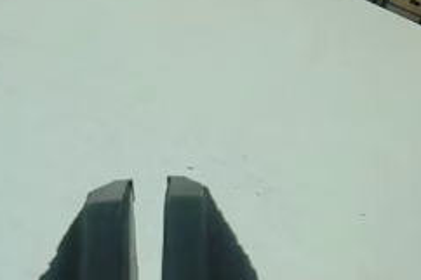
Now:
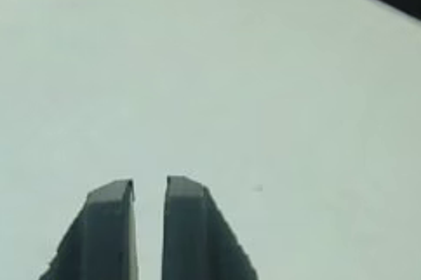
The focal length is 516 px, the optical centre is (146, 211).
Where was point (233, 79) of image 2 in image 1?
[166, 61]
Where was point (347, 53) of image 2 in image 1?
[279, 27]
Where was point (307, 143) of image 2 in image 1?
[239, 120]
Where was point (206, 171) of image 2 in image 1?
[139, 155]
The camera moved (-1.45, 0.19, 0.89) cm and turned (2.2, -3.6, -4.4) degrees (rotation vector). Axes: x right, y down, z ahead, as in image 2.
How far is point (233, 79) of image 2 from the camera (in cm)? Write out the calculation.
Same point in image 1: (166, 61)
Lens distortion: small
Without the rotation = (166, 61) rotated by (-2.2, 3.6, 4.4) degrees = (209, 85)
Parallax in x = 209 - 233 = -24 px
Pixels from centre = 209 - 146 = 63 px
Depth = (focal length * move right - pixels from centre * move ahead) / parallax = (516 * (-1.45) - 63 * 0.89) / (-24) = (-748.2 - 56.07) / (-24) = -804.27 / (-24) = 33.5 cm
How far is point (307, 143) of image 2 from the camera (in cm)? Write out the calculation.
Same point in image 1: (239, 120)
Lens distortion: small
Without the rotation = (239, 120) rotated by (-2.2, 3.6, 4.4) degrees = (278, 148)
Parallax in x = 278 - 307 = -29 px
Pixels from centre = 278 - 146 = 132 px
Depth = (focal length * move right - pixels from centre * move ahead) / parallax = (516 * (-1.45) - 132 * 0.89) / (-29) = (-748.2 - 117.48) / (-29) = -865.68 / (-29) = 29.9 cm
